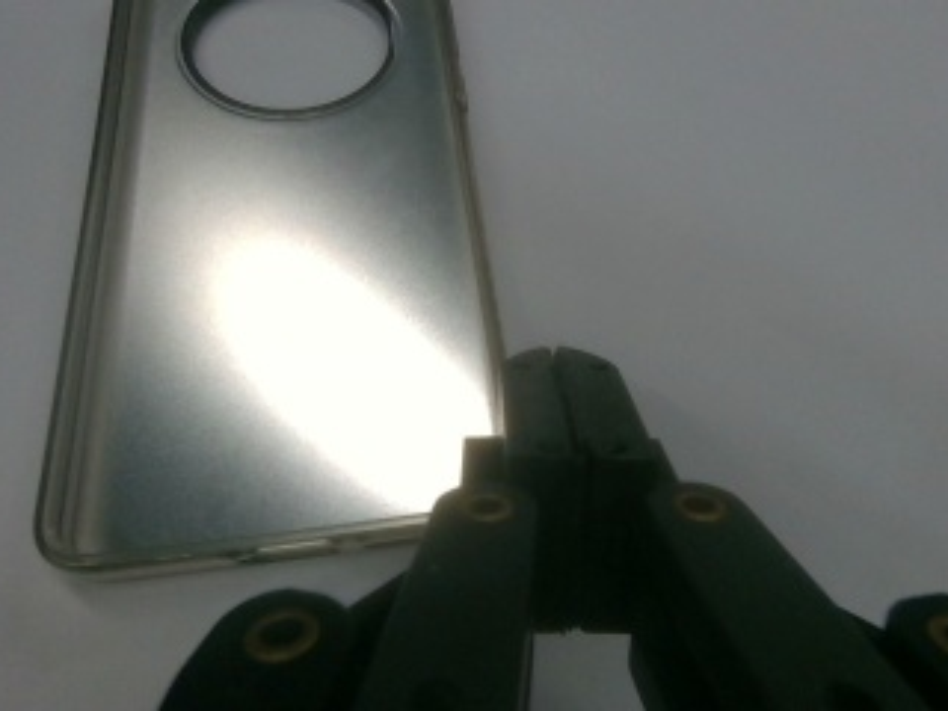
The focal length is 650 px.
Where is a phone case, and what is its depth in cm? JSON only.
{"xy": [274, 392], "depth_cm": 12.2}
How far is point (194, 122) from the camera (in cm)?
15.2
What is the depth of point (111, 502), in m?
0.110
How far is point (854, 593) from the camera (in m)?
0.113
